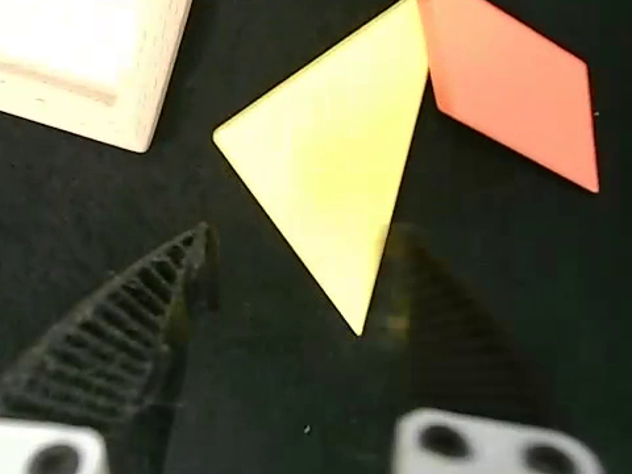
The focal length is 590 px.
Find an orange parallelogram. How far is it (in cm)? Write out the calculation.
Pixel: (504, 102)
Opposite edges: (473, 128), (536, 32)
Apparent size = sqrt((536 - 473)^2 + (128 - 32)^2) = 115 px
Actual size: about 2.7 cm
Depth = focal length * actual size / apparent size = 590 * 2.7 / 115 = 13.9 cm
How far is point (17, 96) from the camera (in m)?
0.153
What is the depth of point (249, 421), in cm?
18.8
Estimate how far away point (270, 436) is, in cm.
19.0
